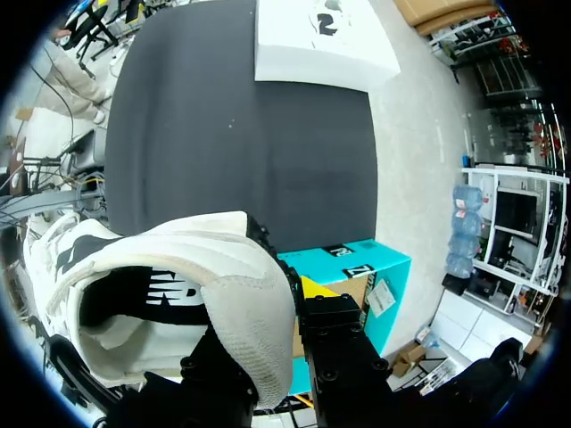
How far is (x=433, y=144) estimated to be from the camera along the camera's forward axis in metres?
1.46

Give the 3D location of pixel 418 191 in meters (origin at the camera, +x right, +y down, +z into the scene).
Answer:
(1.247, -0.180, 1.467)

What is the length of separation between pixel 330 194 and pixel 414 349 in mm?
3094

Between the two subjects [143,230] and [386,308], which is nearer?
[143,230]

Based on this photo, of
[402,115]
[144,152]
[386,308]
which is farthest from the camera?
[402,115]

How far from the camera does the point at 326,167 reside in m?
0.42

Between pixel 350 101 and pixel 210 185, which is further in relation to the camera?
pixel 350 101

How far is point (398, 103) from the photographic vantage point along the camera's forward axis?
4.295 feet

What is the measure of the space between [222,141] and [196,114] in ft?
0.30

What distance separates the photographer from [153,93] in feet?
1.00

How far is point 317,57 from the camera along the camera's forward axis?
0.864 feet

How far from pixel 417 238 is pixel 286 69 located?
6.186ft

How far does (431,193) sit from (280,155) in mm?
1864

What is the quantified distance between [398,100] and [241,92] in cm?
165.9

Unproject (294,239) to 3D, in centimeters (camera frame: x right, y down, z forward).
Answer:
(1.8, 6.6, 42.8)

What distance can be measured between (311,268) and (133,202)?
422 mm

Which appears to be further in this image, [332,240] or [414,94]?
[414,94]

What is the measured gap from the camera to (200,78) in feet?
1.07

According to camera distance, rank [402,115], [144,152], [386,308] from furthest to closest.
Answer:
[402,115] → [386,308] → [144,152]

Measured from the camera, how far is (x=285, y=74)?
33.5 centimetres

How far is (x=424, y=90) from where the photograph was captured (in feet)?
4.48

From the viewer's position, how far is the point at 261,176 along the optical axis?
0.39 m

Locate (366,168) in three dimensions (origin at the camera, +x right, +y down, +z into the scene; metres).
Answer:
(0.201, -0.105, 0.442)
